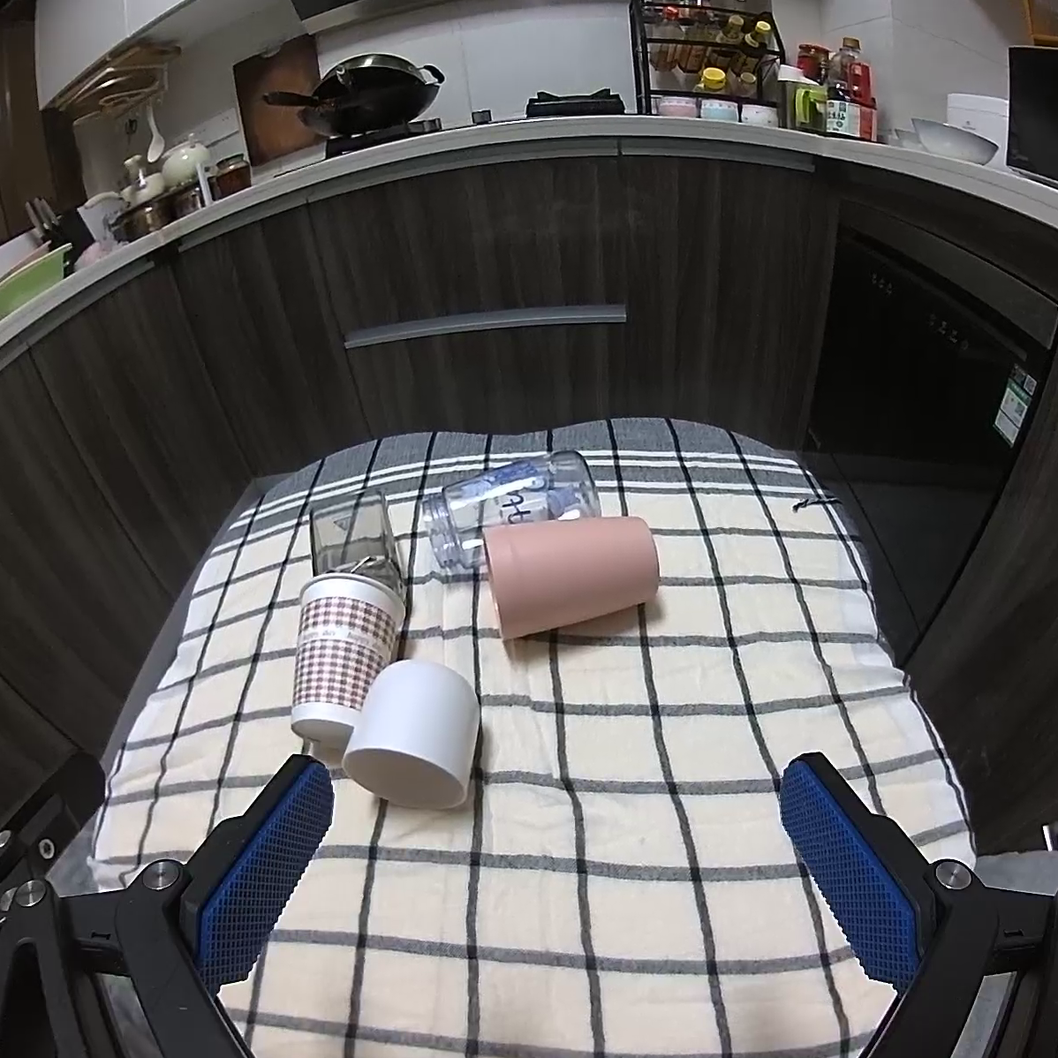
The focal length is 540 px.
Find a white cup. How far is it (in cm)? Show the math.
Pixel: (417, 731)
Opposite edges: (357, 722), (475, 745)
Size in pixels = √((475 - 357)² + (745 - 722)²) = 120 px
Physical size ≈ 6.3 cm
Depth = focal length · physical size / size in pixels = 540 · 6.3 / 120 = 28.4 cm
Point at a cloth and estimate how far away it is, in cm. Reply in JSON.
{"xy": [593, 951], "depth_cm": 23.4}
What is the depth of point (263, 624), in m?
0.40
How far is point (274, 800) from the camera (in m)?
0.09
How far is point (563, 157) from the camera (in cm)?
72.1
